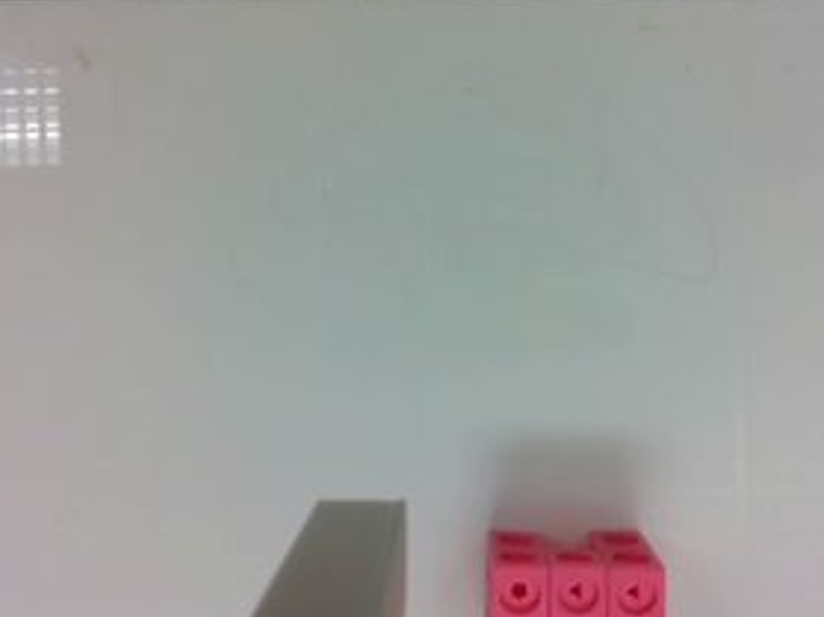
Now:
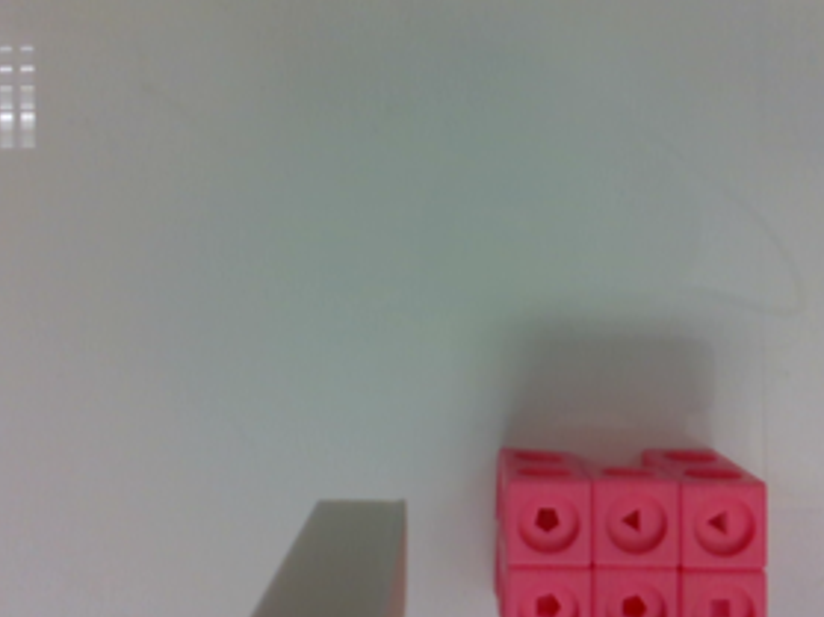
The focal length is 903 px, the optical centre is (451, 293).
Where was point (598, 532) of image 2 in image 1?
[552, 599]
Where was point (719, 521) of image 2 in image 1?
[634, 590]
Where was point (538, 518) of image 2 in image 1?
[513, 589]
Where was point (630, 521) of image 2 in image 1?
[575, 591]
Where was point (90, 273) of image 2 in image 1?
[199, 409]
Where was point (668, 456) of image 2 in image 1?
[606, 538]
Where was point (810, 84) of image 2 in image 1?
[706, 273]
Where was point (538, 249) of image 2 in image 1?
[515, 390]
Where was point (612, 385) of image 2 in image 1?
[568, 485]
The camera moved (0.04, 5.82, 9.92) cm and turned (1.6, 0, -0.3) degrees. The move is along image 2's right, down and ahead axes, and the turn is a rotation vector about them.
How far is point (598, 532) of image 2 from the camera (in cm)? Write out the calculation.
Same point in image 1: (552, 599)
Lens distortion: small
With the camera's turn undone = (552, 599) rotated by (-1.6, 0, 0.3) degrees = (551, 628)
Parallax in y = 628 - 532 = 96 px
Pixels from centre = 628 - 293 = 335 px
Depth = (focal length * move down - pixels from centre * move ahead) / parallax = (903 * 5.82 - 335 * 9.92) / 96 = (5255.46 - 3323.2) / 96 = 1932.26 / 96 = 20.1 cm
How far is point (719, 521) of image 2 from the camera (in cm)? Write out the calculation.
Same point in image 1: (634, 590)
Lens distortion: small
With the camera's turn undone = (634, 590) rotated by (-1.6, 0, 0.3) degrees = (634, 619)
Parallax in y = 619 - 521 = 98 px
Pixels from centre = 619 - 293 = 326 px
Depth = (focal length * move down - pixels from centre * move ahead) / parallax = (903 * 5.82 - 326 * 9.92) / 98 = (5255.46 - 3233.92) / 98 = 2021.54 / 98 = 20.6 cm
